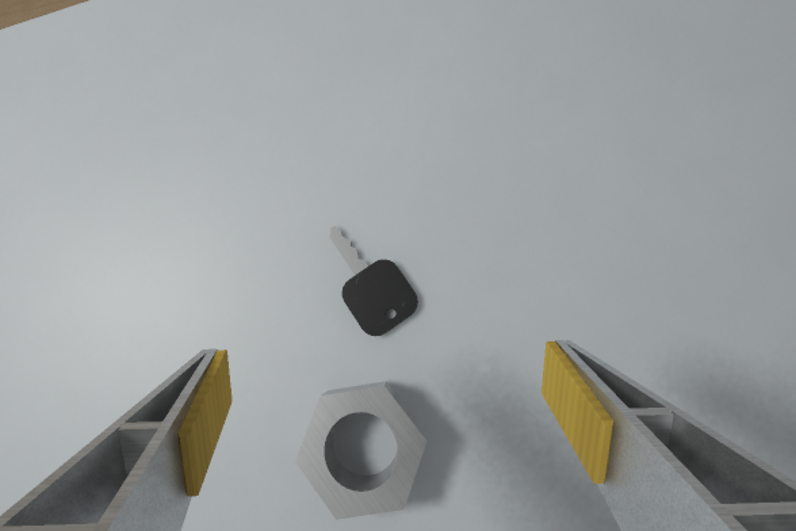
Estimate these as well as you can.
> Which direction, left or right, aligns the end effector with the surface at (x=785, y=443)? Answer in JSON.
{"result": "right"}
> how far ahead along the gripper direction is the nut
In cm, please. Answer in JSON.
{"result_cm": 4.4}
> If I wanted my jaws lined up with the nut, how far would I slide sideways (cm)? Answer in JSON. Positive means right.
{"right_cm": -0.8}
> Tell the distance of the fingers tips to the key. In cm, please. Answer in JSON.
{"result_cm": 8.8}
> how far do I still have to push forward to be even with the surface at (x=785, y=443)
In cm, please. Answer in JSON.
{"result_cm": 5.0}
